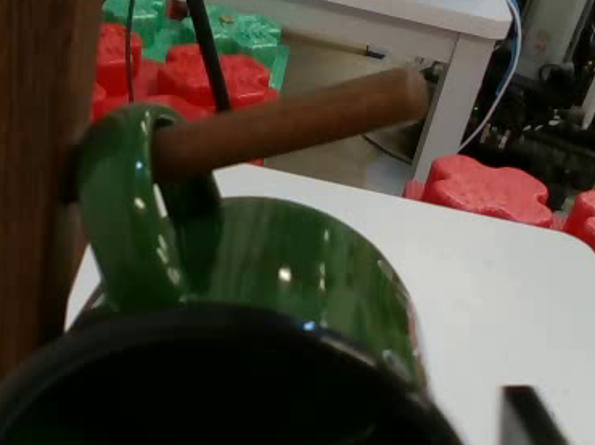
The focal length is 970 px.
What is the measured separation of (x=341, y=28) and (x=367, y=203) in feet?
1.946

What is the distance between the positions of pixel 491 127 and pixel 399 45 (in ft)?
2.714

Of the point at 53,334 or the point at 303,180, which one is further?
the point at 303,180

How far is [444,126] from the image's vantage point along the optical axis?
4.568 feet

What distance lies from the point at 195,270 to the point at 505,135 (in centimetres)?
200.7

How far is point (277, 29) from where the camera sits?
127.3cm

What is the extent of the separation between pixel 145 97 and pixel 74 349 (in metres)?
0.972

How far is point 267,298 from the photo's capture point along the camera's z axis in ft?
0.518

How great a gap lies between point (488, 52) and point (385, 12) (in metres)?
0.150

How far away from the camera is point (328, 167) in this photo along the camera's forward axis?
2.176m

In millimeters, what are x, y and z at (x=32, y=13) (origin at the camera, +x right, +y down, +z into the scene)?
(-40, -31, 149)

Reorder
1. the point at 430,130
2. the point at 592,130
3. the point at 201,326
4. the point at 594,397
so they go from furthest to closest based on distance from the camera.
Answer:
1. the point at 592,130
2. the point at 430,130
3. the point at 594,397
4. the point at 201,326

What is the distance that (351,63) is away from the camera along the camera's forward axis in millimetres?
2846

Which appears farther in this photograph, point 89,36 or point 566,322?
point 566,322

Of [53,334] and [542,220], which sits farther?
[542,220]

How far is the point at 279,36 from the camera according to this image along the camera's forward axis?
1262mm

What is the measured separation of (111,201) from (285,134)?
0.030 metres

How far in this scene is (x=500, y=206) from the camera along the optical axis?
935mm

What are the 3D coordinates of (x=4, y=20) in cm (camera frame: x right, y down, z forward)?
(-4.4, -3.1, 14.9)

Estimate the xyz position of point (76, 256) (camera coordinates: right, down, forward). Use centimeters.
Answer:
(-4.3, 0.7, 18.8)

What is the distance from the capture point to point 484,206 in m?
0.927

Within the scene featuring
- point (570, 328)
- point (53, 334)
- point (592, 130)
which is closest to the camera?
point (53, 334)

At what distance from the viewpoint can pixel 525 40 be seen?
2.196 meters
